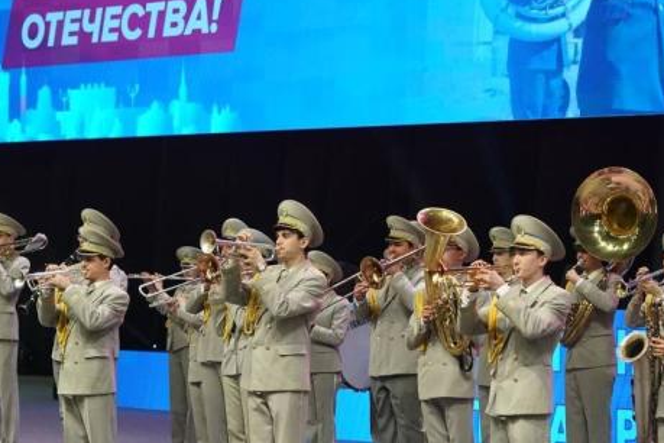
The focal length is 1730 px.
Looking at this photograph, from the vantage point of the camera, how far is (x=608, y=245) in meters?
8.90

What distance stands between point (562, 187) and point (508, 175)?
72cm

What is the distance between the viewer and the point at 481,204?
579 inches

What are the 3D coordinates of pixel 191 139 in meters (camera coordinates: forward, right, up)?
(17.11, -1.38, 0.80)

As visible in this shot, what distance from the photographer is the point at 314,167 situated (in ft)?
52.3

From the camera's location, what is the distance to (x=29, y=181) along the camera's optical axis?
1909 cm

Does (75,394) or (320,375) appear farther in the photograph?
(320,375)

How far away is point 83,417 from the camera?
8.80m

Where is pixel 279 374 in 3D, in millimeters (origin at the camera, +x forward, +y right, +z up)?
(8232, -248, -726)

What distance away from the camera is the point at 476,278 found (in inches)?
293

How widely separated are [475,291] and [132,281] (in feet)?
34.5

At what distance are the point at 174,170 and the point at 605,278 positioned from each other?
25.1 ft

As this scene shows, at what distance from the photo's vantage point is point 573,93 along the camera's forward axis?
1203 cm

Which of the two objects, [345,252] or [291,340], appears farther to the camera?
[345,252]

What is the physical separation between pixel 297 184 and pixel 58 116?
229 centimetres

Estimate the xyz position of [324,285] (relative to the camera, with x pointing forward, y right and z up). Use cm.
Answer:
(835, -3, -31)

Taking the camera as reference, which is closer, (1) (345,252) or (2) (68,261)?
(2) (68,261)

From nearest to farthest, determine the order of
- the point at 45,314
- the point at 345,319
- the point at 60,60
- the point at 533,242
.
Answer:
the point at 533,242
the point at 45,314
the point at 345,319
the point at 60,60

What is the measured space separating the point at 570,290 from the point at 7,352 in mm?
4224

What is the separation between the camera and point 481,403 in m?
9.90

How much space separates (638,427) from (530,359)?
3.34 ft

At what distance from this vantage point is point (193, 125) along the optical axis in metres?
14.4

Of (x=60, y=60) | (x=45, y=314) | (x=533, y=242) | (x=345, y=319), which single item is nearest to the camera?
(x=533, y=242)
